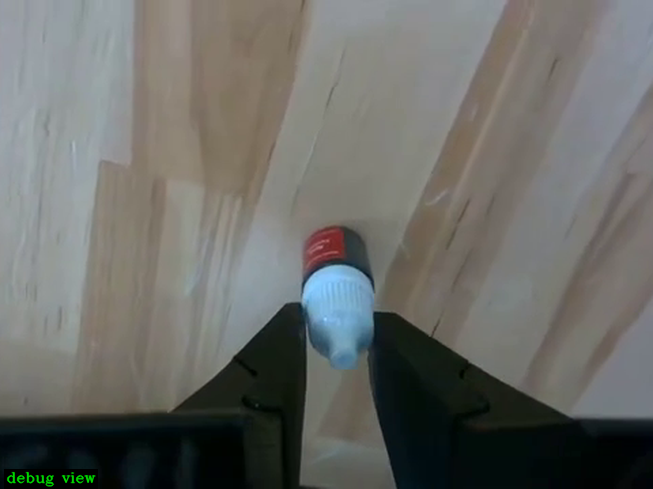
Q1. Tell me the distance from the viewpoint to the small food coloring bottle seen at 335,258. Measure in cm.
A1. 11.1 centimeters.

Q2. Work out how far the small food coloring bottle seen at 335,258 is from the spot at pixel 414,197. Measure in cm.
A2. 3.2 centimeters.

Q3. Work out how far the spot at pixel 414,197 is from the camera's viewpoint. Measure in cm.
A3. 12.6 centimeters.

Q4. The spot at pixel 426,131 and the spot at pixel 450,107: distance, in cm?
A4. 0.8 centimeters.

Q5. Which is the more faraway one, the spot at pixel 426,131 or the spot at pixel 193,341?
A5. The spot at pixel 193,341.

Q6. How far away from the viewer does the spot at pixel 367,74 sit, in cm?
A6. 11.1 centimeters.

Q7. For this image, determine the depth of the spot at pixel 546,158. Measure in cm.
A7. 12.5 centimeters.

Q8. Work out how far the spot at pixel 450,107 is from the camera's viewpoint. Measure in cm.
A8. 11.7 centimeters.

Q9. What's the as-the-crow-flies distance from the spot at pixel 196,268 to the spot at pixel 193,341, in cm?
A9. 2.7 centimeters.

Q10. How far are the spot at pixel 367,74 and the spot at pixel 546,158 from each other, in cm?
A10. 5.6 centimeters.

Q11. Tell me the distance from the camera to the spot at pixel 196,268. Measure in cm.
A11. 12.9 centimeters.

